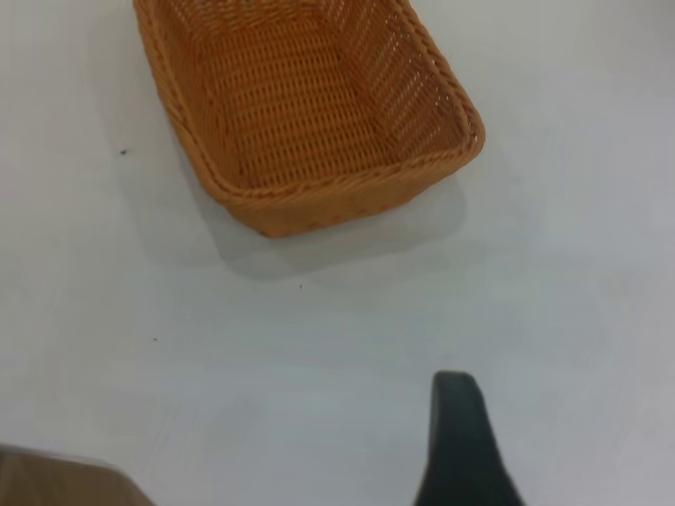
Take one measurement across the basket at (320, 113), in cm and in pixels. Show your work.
True span ~ 20.0 cm
Edge pixels: (176, 127), (443, 58)
Span in the image = sqrt((443 - 176)**2 + (127 - 58)**2) = 276 px
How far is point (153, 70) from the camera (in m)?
0.45
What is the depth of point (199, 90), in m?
0.53
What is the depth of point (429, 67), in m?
0.47
